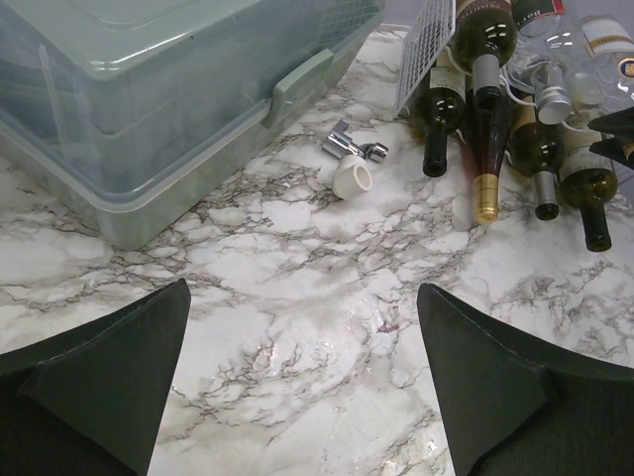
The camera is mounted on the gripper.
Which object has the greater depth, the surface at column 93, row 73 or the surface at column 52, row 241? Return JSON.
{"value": "surface at column 52, row 241"}
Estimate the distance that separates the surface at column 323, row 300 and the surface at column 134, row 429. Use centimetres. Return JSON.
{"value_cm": 30.7}
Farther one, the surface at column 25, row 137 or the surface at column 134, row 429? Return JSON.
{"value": "surface at column 25, row 137"}
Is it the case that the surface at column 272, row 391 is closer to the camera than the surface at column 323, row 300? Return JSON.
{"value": true}
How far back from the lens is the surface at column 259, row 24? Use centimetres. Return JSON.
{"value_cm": 27.5}
